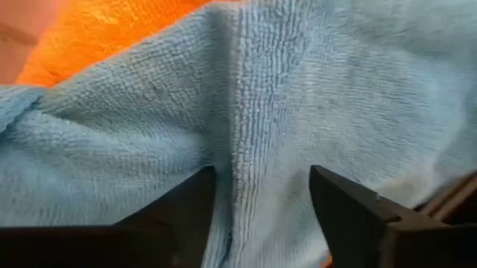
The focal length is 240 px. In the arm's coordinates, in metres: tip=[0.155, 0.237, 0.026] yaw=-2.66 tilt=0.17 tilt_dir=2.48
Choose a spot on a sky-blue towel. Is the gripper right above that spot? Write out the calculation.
Sky-blue towel: pixel (299, 88)
Spot straight below the gripper: (266, 176)
Offset right in the picture ~ 0.013 m
Offset up in the picture ~ 0.037 m
Picture right, in the arm's axes = (cos(yaw), sin(yaw)) = (cos(-2.66), sin(-2.66)) = (-0.886, -0.463)
Picture up, in the arm's axes = (-sin(yaw), cos(yaw)) = (0.463, -0.886)
Move = offset right * picture right + offset up * picture up = 0.013 * (-0.886, -0.463) + 0.037 * (0.463, -0.886) = (0.006, -0.039) m
New position = tip + move = (0.155, 0.237) + (0.006, -0.039) = (0.161, 0.198) m
Length of the move = sqrt(0.006**2 + (-0.039)**2) = 0.039 m
Lined up (within 0.02 m)? 0.039 >= 0.02, so no
